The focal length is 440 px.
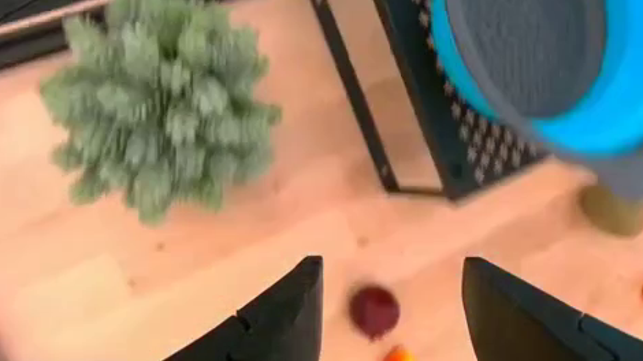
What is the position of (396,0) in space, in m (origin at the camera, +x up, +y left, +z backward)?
(0.115, -0.048, -0.285)

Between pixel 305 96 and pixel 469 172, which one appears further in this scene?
pixel 305 96

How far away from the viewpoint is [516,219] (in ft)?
1.52

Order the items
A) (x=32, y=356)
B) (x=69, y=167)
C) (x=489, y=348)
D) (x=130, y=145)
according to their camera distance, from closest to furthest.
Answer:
(x=489, y=348) < (x=130, y=145) < (x=69, y=167) < (x=32, y=356)

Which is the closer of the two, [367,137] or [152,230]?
[152,230]

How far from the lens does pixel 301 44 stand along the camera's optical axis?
40.8 cm

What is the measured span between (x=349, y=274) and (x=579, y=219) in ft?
0.91

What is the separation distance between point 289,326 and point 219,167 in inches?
8.99

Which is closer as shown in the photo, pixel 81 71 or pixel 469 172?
pixel 81 71

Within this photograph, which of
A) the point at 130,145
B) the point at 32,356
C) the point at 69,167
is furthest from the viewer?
the point at 32,356

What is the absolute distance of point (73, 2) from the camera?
36.6 centimetres

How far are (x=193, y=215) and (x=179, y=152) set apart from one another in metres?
0.14

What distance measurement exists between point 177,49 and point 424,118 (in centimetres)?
15.9

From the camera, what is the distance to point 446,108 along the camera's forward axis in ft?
0.96

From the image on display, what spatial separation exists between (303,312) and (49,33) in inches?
14.68

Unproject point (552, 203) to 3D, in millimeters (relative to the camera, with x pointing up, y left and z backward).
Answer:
(-25, -255, -473)

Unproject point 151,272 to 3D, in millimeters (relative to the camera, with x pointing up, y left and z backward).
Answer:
(-79, 145, -385)

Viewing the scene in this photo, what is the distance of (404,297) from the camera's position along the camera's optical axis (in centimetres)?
43.7

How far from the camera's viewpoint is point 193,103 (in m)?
0.26

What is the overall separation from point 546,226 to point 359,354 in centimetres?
24.8

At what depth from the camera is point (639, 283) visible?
504mm

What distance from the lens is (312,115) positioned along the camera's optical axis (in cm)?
41.2

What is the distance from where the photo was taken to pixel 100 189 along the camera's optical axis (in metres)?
0.28
